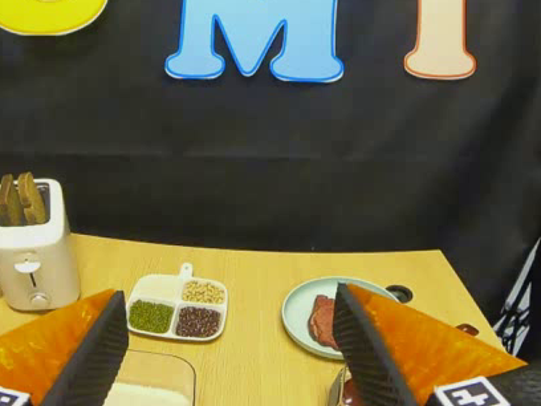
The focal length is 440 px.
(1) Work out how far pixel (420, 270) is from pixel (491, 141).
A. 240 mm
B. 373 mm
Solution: B. 373 mm
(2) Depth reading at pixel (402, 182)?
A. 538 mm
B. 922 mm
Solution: B. 922 mm
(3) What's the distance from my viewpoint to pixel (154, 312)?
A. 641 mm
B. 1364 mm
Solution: A. 641 mm
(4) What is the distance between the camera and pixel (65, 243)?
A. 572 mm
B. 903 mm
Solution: A. 572 mm
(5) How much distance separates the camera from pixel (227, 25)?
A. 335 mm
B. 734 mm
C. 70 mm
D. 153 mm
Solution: B. 734 mm
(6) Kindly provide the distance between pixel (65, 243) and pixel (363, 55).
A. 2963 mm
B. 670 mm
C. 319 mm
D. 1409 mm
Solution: B. 670 mm
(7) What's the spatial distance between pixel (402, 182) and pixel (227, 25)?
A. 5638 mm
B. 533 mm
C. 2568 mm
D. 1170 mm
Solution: B. 533 mm
